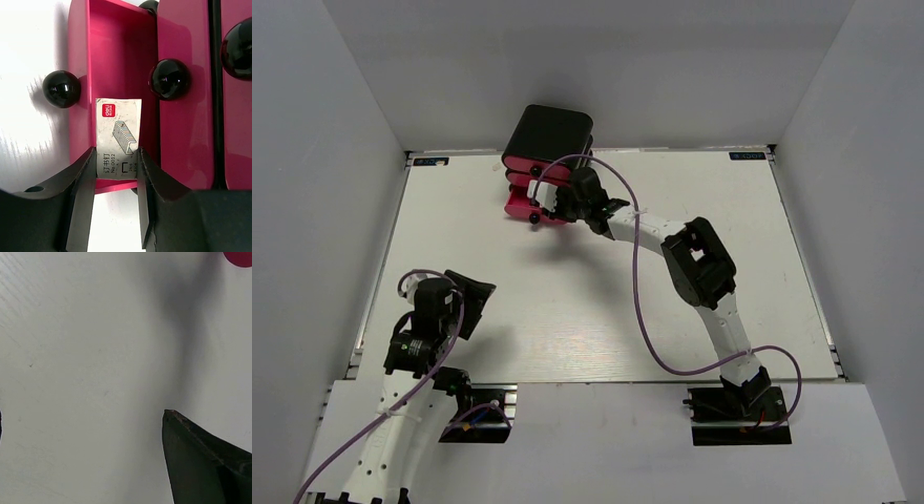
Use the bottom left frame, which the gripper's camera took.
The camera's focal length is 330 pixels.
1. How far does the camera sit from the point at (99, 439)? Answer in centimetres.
about 34.7 cm
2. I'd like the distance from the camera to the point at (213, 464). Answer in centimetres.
about 8.7 cm
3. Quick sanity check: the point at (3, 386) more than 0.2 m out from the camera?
yes
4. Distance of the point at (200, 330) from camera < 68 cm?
yes
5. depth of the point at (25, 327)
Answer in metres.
about 0.237 m
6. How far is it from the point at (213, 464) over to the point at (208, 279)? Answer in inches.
about 14.1 in
